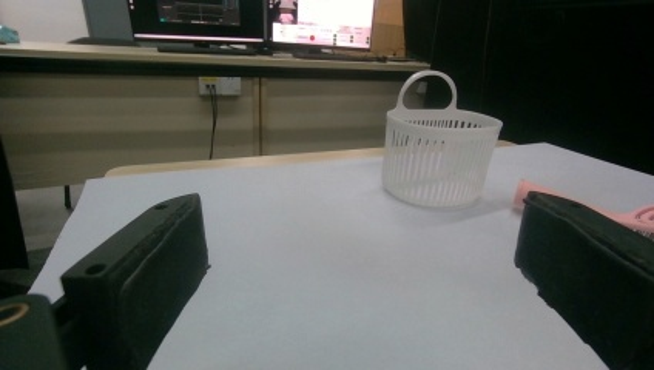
Quick one: is the basket under 7.6 centimeters wide? (Y/N)
N
Could you work out the distance between the monitor at (312,25) and the basket at (441,141)?
165 centimeters
